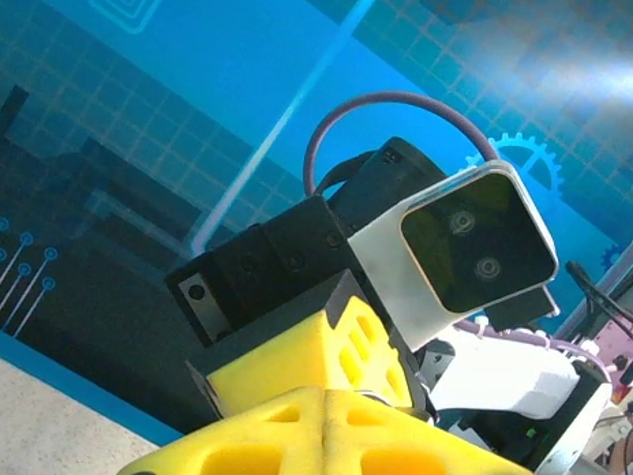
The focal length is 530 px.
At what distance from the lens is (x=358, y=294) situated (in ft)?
0.535

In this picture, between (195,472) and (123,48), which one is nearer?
(195,472)

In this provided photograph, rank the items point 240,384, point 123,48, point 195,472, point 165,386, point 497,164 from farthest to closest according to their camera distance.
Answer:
point 165,386 > point 123,48 > point 497,164 > point 240,384 > point 195,472

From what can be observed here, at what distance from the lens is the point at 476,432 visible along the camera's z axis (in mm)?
497

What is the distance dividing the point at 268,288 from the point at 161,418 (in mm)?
683

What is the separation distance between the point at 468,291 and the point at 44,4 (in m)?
0.664

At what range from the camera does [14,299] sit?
0.728m

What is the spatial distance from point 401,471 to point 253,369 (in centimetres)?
6.5

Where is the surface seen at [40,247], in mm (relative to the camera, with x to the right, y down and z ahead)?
(-372, 14, 711)

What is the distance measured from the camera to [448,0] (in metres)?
0.664

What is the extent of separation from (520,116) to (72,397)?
2.337ft

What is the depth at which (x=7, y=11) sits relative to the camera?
0.633m

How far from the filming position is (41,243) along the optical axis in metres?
0.710

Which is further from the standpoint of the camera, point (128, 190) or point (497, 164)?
point (128, 190)

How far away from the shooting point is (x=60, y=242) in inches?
28.01

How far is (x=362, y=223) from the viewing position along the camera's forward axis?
0.831 feet

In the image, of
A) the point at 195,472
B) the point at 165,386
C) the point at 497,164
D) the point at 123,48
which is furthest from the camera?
the point at 165,386

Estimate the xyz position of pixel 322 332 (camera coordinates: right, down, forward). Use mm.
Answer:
(2, 23, 131)

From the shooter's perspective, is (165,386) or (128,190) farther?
(165,386)

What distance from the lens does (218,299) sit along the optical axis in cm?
19.3

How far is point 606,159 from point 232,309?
2.320ft

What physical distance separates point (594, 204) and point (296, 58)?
1.520ft

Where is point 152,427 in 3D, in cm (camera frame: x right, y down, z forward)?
(-23.6, 27.3, 76.5)
